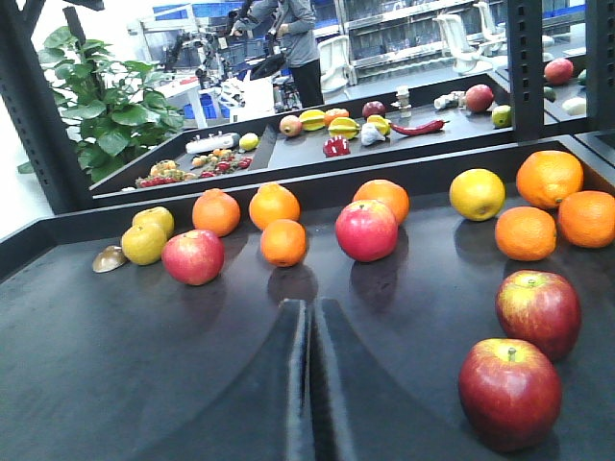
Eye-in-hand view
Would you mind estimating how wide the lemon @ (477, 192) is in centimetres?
8.1cm
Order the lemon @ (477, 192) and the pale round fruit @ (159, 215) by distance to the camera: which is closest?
The lemon
